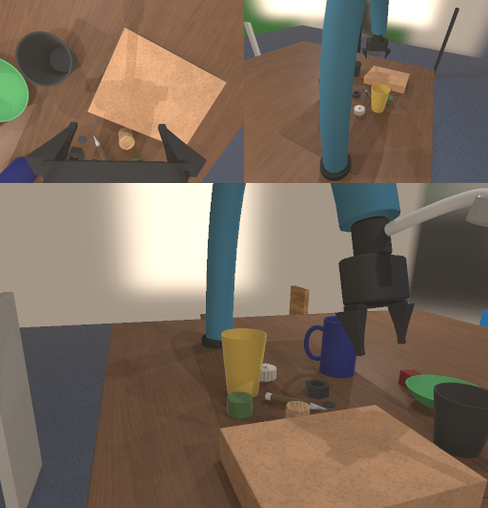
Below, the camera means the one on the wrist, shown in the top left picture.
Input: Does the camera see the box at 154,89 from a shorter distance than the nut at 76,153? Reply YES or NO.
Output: YES
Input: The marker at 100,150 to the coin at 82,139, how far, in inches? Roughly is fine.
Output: Just about 2 inches.
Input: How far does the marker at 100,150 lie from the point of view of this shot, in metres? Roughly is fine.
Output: 0.31 metres or so.
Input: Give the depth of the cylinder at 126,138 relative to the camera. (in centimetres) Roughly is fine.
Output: Close to 28 centimetres.
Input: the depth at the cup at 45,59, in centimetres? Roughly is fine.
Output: Its depth is about 25 centimetres.
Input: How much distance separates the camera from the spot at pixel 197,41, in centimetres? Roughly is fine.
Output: That's 28 centimetres.
